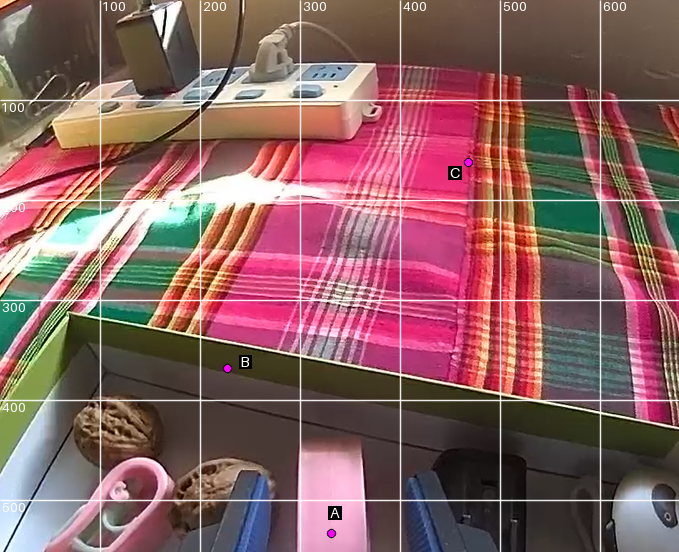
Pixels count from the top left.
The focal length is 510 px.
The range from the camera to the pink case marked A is 11 centimetres.
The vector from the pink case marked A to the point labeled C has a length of 22 centimetres.
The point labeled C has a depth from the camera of 28 centimetres.
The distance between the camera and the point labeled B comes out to 16 centimetres.
